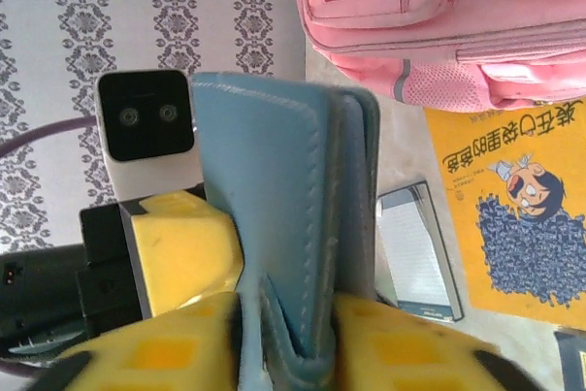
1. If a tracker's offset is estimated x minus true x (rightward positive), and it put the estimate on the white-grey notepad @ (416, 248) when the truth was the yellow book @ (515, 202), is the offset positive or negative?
negative
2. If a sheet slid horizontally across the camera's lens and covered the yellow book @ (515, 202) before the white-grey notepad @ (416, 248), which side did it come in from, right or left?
right
